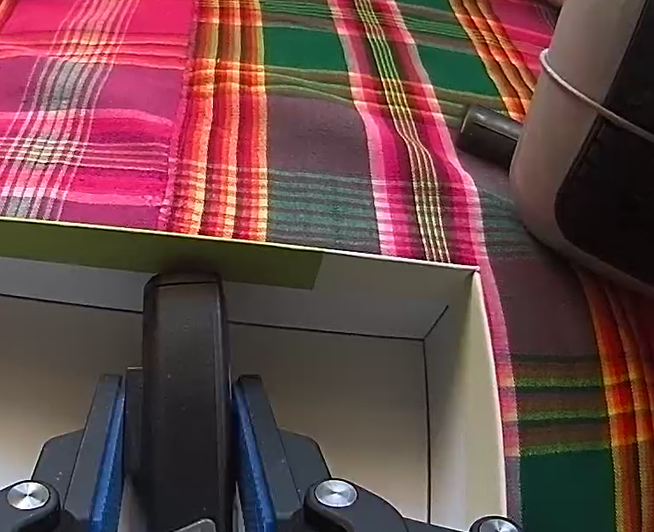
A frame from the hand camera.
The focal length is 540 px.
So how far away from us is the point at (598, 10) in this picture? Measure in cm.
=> The camera is 12.2 cm from the point at (598, 10).
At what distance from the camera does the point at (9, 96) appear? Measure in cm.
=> Looks like 18.1 cm.
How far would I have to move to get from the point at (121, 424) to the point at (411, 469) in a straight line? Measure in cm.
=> Estimated: 7.4 cm.
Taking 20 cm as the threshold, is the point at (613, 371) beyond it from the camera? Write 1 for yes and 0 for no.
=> 0
